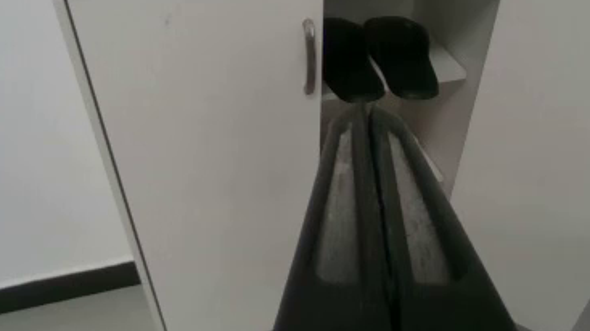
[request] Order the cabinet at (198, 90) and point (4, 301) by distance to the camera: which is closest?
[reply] cabinet at (198, 90)
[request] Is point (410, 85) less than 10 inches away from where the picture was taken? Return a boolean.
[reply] false
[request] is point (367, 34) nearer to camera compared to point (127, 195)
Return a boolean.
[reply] false
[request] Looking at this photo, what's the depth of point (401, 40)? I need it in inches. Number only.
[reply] 32.4
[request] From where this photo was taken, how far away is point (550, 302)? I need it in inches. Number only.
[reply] 35.2
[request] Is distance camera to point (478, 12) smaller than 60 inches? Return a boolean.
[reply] true
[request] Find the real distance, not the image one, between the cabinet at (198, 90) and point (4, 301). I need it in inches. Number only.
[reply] 32.4
